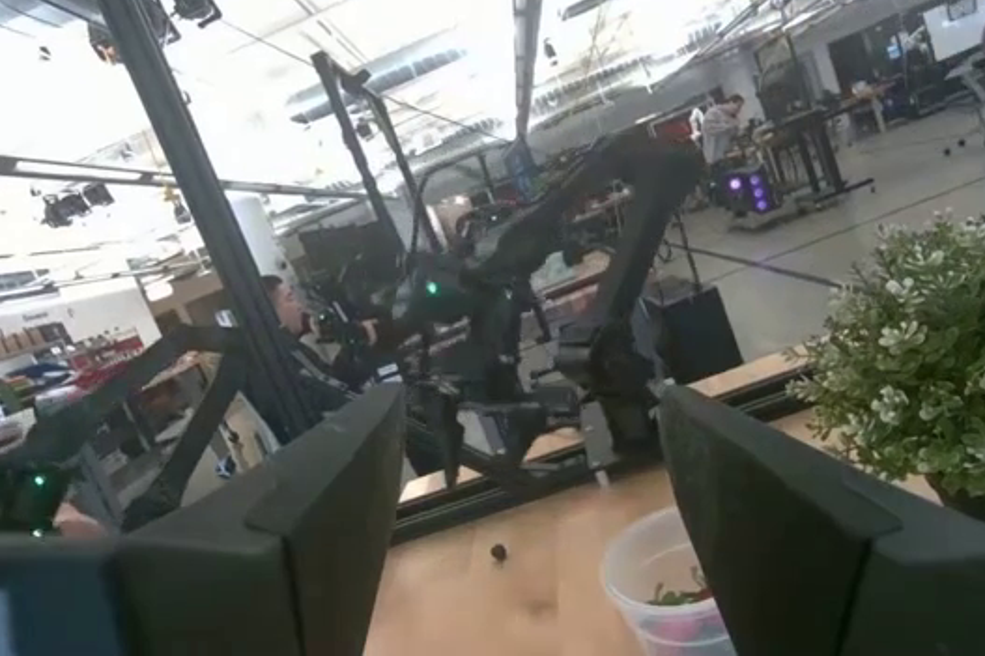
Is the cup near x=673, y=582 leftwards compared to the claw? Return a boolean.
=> false
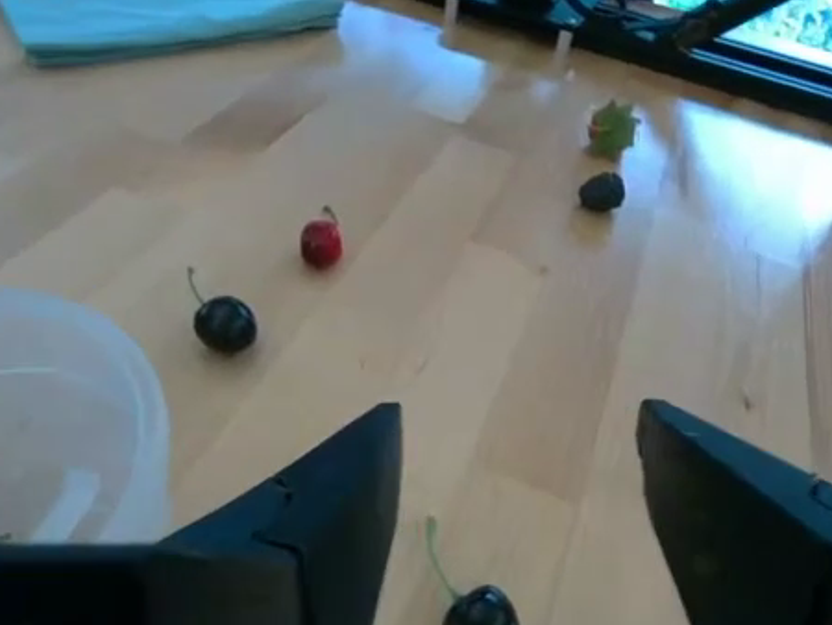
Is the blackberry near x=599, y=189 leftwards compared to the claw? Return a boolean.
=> false
